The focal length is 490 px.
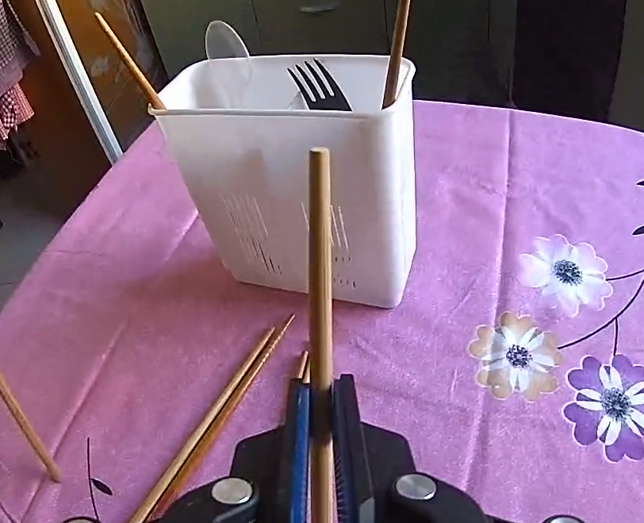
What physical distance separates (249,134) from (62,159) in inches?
56.93

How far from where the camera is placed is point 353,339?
321 millimetres

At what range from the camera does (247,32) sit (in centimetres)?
167.7

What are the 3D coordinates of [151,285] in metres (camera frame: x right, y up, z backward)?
(-0.140, -0.019, -0.385)

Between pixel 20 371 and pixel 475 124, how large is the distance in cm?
48.1

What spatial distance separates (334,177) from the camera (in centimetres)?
25.1

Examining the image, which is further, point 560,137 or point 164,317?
point 560,137

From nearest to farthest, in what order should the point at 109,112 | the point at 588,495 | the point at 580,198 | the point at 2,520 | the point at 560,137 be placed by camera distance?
the point at 588,495
the point at 2,520
the point at 580,198
the point at 560,137
the point at 109,112

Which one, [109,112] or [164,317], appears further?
[109,112]

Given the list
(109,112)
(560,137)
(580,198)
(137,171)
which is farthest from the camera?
(109,112)

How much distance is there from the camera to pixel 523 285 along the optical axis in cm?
32.7

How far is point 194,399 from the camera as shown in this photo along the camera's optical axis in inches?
12.14

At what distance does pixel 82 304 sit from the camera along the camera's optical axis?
384 mm

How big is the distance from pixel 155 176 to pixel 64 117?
40.74 inches

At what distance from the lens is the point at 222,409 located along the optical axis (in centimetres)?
29.7

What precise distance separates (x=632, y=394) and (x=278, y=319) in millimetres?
247

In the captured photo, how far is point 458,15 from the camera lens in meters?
1.623

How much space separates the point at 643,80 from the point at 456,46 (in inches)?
42.66

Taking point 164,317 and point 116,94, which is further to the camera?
point 116,94

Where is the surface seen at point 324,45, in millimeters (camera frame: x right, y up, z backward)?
(13, 818, -1729)

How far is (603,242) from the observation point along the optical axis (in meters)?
0.340

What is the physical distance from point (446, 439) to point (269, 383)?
11.8cm

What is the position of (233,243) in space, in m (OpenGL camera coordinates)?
(-0.060, 0.013, -0.330)
